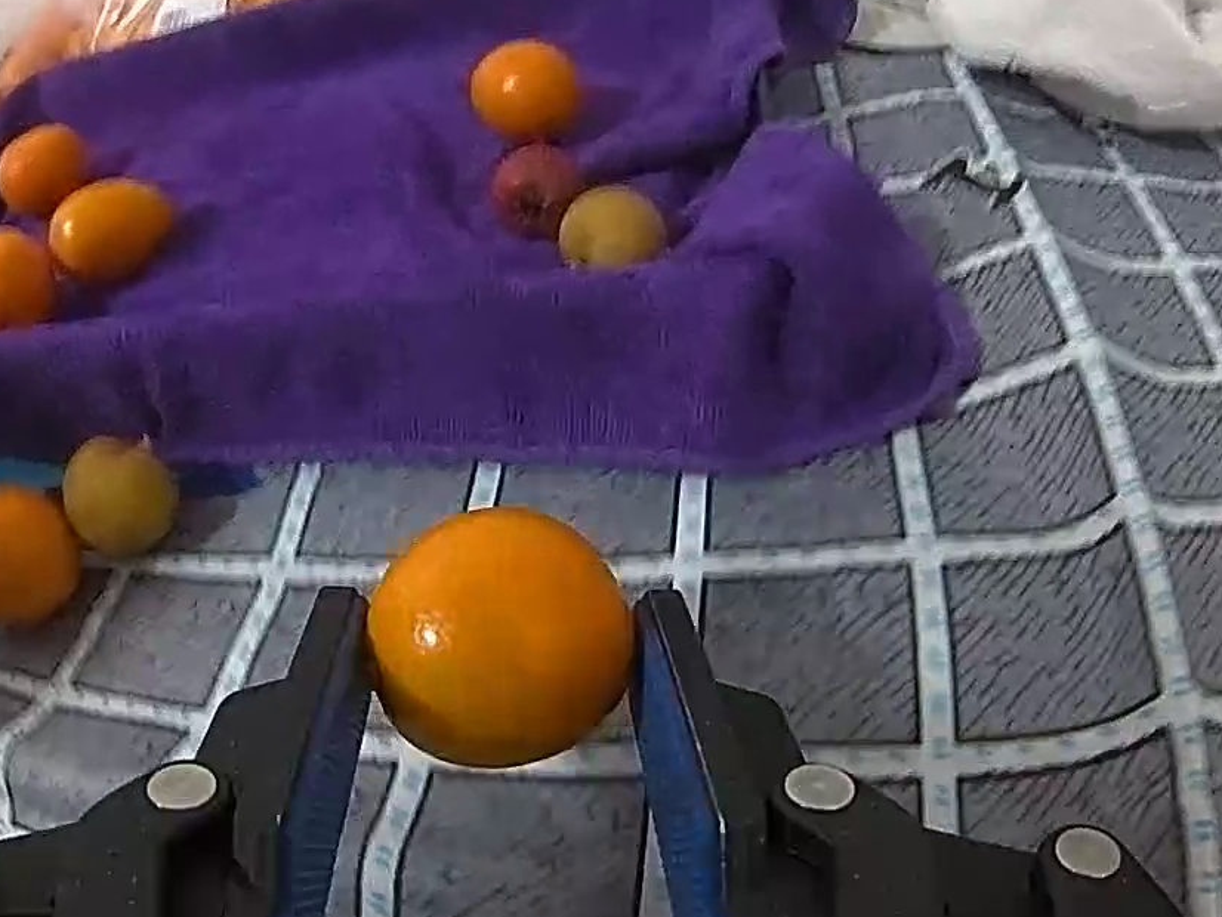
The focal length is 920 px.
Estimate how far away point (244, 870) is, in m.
0.07
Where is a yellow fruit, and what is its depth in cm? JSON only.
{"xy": [500, 635], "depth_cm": 10.4}
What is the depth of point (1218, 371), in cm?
15.1
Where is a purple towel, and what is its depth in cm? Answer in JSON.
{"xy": [336, 255], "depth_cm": 25.4}
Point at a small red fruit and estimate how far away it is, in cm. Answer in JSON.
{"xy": [534, 181], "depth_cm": 22.9}
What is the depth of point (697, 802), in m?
0.08
